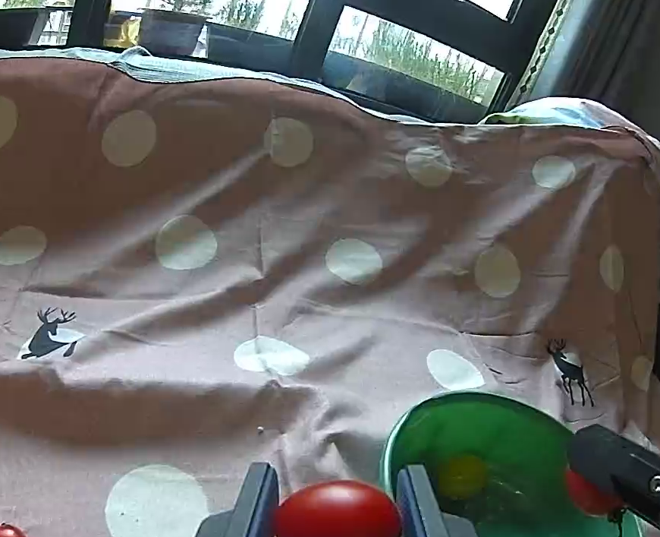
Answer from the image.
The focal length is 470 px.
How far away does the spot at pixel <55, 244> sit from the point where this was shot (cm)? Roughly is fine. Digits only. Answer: 44
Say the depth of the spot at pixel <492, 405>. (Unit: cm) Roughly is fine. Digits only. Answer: 33
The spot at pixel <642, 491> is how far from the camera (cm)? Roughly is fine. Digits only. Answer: 10
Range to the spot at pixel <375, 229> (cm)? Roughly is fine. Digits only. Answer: 58
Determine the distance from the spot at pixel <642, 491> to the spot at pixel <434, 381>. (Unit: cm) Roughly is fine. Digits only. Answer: 35
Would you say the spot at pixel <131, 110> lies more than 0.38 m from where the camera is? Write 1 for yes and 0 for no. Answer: 1
